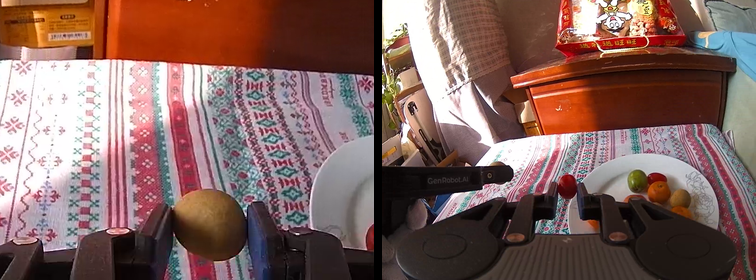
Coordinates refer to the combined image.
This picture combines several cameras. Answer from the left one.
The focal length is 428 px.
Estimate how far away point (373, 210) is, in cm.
28.3
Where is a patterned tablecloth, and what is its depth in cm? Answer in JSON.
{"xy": [53, 162], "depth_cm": 27.5}
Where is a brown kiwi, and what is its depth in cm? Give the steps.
Location: (209, 223)
Edge pixels: (208, 189), (212, 261)
Size in pixels = √((212 - 208)² + (261 - 189)²) = 72 px
Real size ≈ 2.4 cm
Distance = focal length × real size / size in pixels = 428 × 2.4 / 72 = 14.3 cm
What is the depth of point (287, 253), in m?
0.104
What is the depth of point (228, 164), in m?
0.300
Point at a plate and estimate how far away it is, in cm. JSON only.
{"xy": [349, 190], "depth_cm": 29.0}
